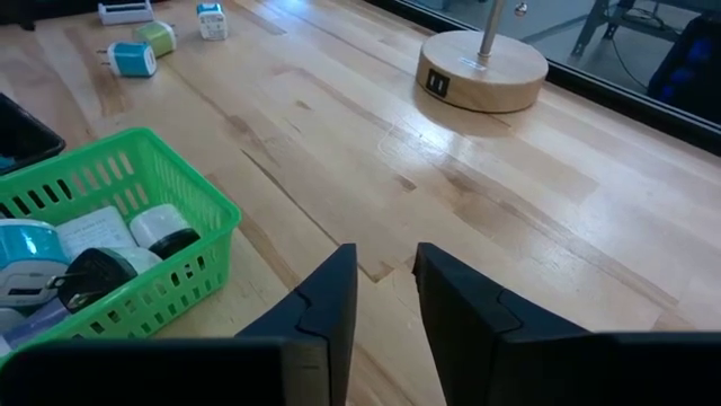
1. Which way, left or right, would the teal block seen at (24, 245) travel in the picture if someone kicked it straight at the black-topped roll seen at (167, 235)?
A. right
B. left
A
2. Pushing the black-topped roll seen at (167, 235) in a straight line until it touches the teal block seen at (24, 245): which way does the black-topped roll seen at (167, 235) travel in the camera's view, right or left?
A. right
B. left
B
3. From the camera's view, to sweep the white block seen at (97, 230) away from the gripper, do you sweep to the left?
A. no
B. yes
B
